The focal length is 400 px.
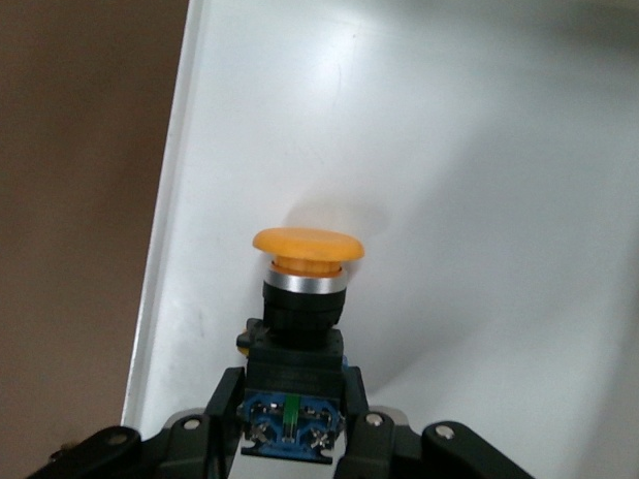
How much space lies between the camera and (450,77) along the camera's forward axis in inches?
5.89

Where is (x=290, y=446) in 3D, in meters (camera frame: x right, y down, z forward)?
(-0.010, 0.070, 0.135)

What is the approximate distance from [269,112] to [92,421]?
0.425 m

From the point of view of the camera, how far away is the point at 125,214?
38.6 centimetres

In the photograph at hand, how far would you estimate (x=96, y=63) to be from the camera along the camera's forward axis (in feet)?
1.205

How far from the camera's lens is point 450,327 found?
16.3 cm

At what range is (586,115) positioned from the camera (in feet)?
0.490

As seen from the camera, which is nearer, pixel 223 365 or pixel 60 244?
pixel 223 365

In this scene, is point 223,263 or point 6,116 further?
point 6,116

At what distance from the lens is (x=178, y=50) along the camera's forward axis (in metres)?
0.362

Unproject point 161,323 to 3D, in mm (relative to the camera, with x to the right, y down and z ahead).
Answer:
(-68, 36, 170)

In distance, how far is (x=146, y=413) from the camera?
0.576ft

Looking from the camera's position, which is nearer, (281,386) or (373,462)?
(373,462)

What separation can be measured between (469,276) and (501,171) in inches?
1.67

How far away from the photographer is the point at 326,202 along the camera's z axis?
15.8 centimetres

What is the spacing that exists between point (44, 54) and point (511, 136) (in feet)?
1.361

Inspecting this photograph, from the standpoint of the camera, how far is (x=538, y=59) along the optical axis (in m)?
0.147

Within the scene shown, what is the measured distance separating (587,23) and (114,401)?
48.5cm

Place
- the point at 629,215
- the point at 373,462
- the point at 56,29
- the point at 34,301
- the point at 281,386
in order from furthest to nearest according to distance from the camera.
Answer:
1. the point at 34,301
2. the point at 56,29
3. the point at 629,215
4. the point at 281,386
5. the point at 373,462

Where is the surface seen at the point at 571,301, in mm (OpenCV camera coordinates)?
(101, 25, 159)

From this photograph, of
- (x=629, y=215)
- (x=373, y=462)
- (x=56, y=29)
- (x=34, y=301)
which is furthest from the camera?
(x=34, y=301)

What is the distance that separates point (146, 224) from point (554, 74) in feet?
1.159

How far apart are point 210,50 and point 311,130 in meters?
0.049
